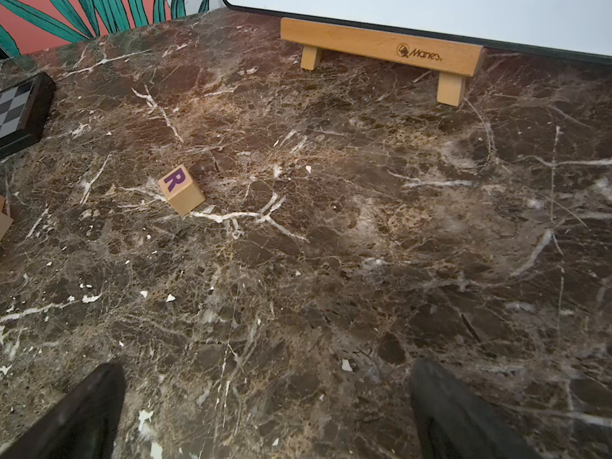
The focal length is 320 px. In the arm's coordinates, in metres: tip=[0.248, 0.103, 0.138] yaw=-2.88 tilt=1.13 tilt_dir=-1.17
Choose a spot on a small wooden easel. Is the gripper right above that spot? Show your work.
Small wooden easel: at (381, 46)
Spot straight below the gripper: (322, 415)
Offset right in the image ≈ 0.088 m
Offset up in the image ≈ 0.253 m
Image right, in the arm's axes = (cos(yaw), sin(yaw)) = (cos(-2.88), sin(-2.88)) = (-0.966, -0.259)
Image up, in the arm's axes = (-sin(yaw), cos(yaw)) = (0.259, -0.966)
Move = offset right × image right + offset up × image up = 0.088 × (-0.966, -0.259) + 0.253 × (0.259, -0.966) = (-0.019, -0.267) m
New position = tip + move = (0.248, 0.103) + (-0.019, -0.267) = (0.229, -0.164) m
Distance to move = √((-0.019)² + (-0.267)²) = 0.268 m
Lined up (within 0.02 m)? 0.268 ≥ 0.02, so no
